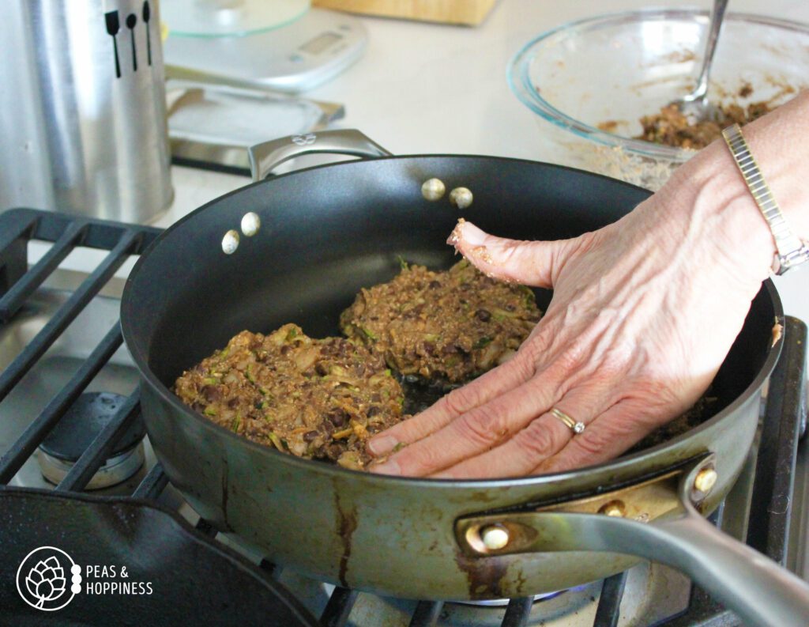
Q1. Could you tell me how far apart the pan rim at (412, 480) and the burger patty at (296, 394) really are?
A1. 0.169 m

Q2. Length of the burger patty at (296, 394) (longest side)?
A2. 0.109 m

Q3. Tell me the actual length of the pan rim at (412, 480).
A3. 0.243 m

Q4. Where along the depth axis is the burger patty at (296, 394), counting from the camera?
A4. 0.681 m

